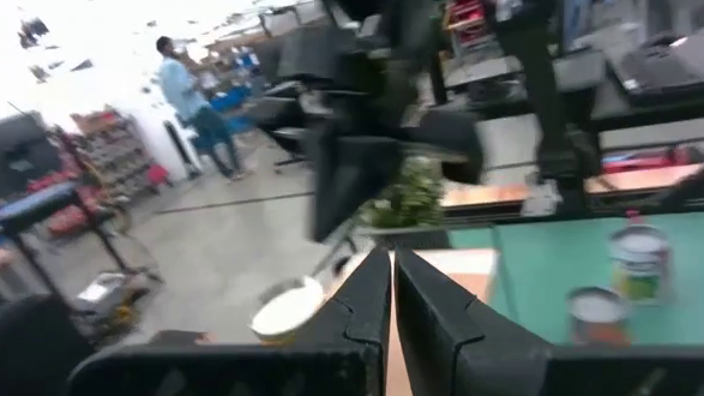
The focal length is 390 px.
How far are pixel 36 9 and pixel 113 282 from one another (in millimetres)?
3258

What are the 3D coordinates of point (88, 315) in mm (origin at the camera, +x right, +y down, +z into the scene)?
(-1827, 810, 2685)

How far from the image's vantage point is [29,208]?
2.658 meters

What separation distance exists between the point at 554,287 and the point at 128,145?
5.337m

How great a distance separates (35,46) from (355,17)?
210.05 inches

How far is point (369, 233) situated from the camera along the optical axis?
0.621 m

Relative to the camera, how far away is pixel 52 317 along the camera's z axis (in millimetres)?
2049

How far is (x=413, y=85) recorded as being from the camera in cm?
29.0

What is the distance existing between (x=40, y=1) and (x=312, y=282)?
5483 mm

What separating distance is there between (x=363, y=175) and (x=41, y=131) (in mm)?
3381

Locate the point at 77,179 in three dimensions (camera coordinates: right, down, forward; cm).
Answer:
(-206.7, -14.0, 291.8)

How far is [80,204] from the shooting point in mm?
2905

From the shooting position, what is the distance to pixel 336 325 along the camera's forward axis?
0.209ft

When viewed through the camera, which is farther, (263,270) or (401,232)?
(263,270)

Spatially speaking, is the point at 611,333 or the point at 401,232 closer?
the point at 611,333

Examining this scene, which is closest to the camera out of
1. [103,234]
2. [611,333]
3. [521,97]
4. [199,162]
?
[611,333]

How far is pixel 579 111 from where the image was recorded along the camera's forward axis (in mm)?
981

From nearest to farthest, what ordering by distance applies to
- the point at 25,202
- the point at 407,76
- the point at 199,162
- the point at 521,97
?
the point at 407,76
the point at 521,97
the point at 25,202
the point at 199,162

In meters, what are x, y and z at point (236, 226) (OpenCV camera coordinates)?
(-1.098, 0.269, 3.720)

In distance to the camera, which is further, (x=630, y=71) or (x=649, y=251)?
(x=630, y=71)

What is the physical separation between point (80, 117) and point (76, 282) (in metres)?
2.234

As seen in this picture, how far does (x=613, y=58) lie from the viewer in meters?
1.209

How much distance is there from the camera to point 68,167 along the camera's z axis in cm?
289.6
